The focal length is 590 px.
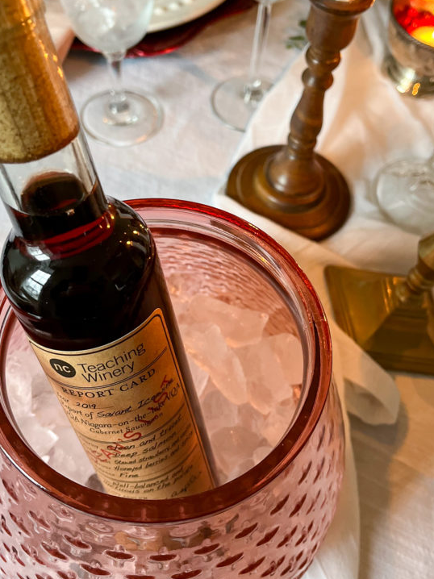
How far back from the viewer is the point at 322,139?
54 cm

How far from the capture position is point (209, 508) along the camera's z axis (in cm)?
22

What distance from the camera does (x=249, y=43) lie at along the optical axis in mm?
630

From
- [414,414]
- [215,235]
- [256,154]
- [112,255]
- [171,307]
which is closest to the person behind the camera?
[112,255]

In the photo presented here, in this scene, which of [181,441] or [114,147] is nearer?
[181,441]

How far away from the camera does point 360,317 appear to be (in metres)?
0.44

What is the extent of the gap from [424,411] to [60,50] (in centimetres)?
45

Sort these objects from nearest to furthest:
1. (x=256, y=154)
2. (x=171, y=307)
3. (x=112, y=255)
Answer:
(x=112, y=255)
(x=171, y=307)
(x=256, y=154)

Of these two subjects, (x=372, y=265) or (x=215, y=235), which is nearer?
(x=215, y=235)

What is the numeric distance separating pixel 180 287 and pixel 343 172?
0.75 ft

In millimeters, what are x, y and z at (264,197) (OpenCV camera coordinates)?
(41, -79, 499)

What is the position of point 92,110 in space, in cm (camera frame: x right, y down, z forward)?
(-13, -18, 59)

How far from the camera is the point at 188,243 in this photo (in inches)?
13.1

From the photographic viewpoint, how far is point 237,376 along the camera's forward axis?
364 millimetres

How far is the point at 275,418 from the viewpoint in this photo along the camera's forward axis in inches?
13.5

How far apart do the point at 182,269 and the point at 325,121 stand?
25 cm

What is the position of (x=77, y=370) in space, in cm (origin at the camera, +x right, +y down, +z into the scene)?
(-5, 3, 23)

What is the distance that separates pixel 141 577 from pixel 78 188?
0.52 ft

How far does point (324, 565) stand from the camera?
0.34 metres

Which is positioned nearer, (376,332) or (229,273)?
(229,273)

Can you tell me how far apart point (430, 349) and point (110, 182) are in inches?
12.0

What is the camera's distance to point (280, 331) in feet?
1.14

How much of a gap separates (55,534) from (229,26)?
56 centimetres
